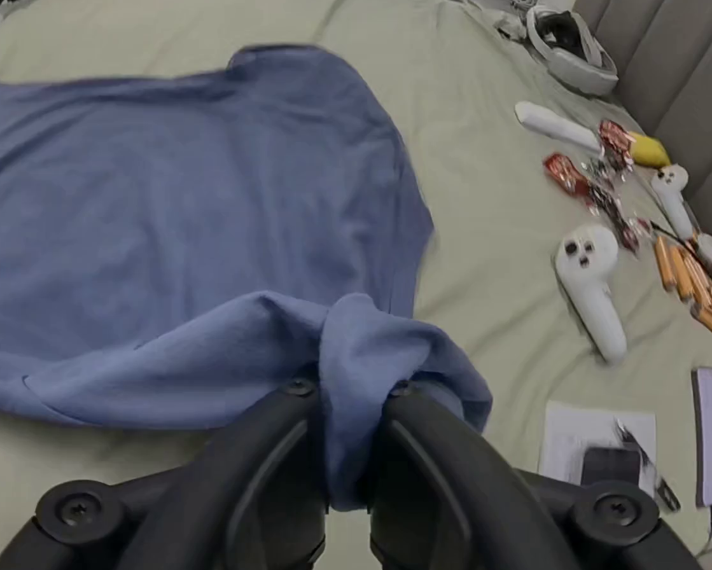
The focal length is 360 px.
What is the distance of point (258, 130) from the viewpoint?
1.137ft

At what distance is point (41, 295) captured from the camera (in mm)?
221

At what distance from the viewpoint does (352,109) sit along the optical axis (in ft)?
1.278

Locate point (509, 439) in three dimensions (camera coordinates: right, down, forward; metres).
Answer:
(0.115, 0.121, 0.248)

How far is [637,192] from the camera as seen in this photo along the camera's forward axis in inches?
16.94

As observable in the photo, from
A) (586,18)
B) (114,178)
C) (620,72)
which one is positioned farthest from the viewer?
(586,18)

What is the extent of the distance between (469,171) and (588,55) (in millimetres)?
465

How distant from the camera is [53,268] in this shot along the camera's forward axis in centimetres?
23.4

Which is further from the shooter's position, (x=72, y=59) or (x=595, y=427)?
(x=72, y=59)

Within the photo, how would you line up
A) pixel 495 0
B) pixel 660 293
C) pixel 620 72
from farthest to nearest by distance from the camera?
1. pixel 495 0
2. pixel 620 72
3. pixel 660 293

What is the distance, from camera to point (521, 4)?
7.769 feet

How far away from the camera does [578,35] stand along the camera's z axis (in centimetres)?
54.4

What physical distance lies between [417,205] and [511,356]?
162 mm

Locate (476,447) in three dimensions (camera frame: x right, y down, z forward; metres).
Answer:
(0.026, 0.036, 0.072)

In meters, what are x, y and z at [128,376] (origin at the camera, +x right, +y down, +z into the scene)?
(-0.118, 0.053, 0.165)

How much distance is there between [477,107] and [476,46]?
24.2 cm

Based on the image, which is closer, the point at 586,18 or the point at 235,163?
the point at 235,163

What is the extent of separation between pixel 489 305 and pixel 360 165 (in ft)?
0.603

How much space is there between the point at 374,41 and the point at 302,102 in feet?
0.776

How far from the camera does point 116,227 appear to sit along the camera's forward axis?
0.868 ft

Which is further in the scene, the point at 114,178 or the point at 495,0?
the point at 495,0

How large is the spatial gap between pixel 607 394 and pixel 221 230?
374 mm

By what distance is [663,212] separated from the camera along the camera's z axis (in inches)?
16.66
